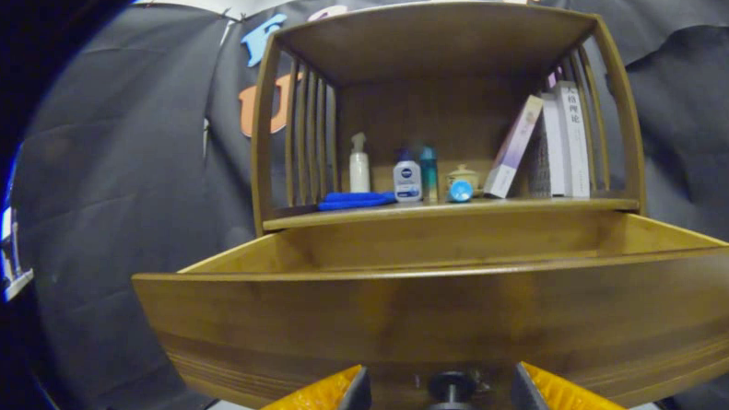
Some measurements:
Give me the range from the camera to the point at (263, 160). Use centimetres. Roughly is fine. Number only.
43
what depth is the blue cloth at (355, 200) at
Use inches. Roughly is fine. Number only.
23
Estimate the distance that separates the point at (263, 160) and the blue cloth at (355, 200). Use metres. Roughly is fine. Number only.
0.23
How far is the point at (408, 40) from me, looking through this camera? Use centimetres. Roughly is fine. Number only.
50
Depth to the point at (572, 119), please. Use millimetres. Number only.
432
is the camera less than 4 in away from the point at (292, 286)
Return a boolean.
False
